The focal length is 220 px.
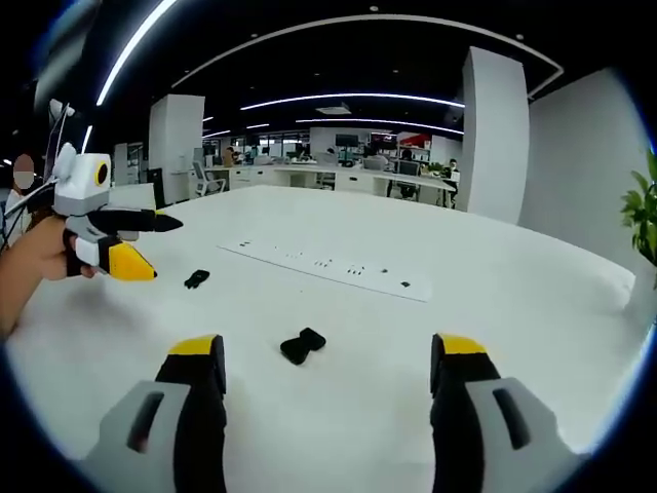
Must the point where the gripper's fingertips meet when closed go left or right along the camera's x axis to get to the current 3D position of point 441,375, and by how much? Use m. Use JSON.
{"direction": "right", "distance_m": 0.038}

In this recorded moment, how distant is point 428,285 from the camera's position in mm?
224

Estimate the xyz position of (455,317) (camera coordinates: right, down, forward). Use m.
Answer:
(0.121, 0.069, 0.170)

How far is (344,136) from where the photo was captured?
178.99 inches

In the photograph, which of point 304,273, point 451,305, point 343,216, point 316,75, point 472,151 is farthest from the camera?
point 316,75

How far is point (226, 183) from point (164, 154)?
6.387 feet

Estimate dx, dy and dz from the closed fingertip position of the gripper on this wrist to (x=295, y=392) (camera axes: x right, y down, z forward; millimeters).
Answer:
(-31, 35, -20)

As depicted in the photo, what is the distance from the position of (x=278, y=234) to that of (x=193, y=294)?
0.605 ft

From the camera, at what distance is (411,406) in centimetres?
9.6

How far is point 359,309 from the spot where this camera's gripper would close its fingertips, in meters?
0.061

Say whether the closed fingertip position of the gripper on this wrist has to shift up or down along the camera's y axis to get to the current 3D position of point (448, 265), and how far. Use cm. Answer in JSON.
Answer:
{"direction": "up", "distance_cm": 2.6}

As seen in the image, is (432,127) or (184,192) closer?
(184,192)

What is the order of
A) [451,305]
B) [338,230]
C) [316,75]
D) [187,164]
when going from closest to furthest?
[451,305], [338,230], [316,75], [187,164]

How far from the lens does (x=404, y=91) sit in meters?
3.338

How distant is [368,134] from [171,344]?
532.2 centimetres

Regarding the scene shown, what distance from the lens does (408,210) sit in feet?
1.868

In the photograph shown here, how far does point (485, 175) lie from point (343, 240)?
89.15 inches

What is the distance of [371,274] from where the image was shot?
0.244 m

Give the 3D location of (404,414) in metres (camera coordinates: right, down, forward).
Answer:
(0.045, 0.100, 0.091)

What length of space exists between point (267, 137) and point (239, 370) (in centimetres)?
544.7

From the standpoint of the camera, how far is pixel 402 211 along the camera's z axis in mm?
557

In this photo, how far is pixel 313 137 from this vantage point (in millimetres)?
4655

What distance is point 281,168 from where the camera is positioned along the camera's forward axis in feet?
8.241

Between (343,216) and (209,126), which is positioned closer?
(343,216)

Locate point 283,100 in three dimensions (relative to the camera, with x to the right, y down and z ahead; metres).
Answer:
(-1.004, -3.315, 4.082)

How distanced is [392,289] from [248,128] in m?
5.628

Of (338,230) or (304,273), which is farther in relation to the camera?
(338,230)
